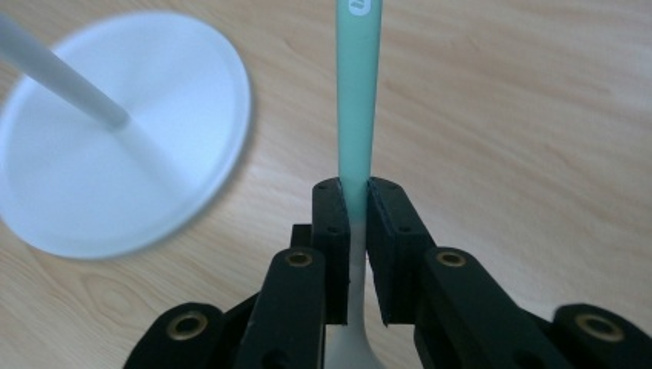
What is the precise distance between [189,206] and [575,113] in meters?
0.26

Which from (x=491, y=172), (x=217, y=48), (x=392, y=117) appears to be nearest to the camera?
(x=491, y=172)

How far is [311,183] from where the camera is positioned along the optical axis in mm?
226

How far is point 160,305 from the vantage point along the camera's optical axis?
0.21 m

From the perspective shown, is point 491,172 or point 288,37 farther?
point 288,37

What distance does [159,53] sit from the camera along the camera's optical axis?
0.26m

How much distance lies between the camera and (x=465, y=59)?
9.57 inches

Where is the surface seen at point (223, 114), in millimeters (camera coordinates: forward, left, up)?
(240, 73, 51)

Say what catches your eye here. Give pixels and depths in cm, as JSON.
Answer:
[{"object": "green handle", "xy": [357, 99], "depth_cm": 8.6}]

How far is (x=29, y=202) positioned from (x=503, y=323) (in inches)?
11.78

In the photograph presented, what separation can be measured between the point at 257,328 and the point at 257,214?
0.17 meters

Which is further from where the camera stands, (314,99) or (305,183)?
(314,99)

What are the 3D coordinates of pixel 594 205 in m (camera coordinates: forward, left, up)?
(0.201, -0.164, -0.012)

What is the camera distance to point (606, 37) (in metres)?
0.24

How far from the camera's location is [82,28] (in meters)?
0.30

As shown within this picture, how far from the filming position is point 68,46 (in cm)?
27.8

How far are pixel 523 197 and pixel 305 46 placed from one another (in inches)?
7.48

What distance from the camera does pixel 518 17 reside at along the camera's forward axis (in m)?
0.25
